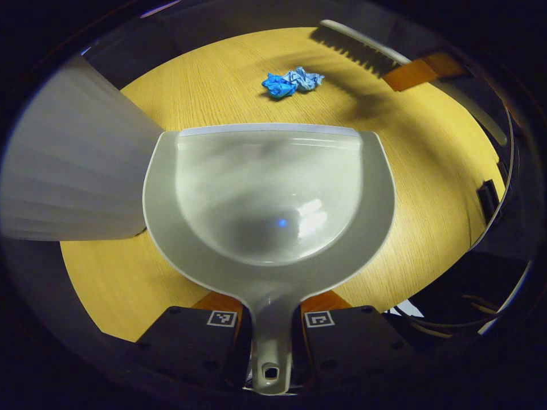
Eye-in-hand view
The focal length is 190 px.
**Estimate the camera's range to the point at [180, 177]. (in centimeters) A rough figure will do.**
~14 cm

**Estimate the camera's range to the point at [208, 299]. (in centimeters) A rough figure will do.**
~9 cm

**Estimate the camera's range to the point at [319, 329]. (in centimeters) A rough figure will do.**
~6 cm

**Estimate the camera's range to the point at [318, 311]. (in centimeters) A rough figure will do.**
~8 cm

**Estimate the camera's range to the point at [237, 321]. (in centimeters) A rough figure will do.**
~7 cm

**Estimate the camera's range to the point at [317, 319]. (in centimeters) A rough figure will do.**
~7 cm

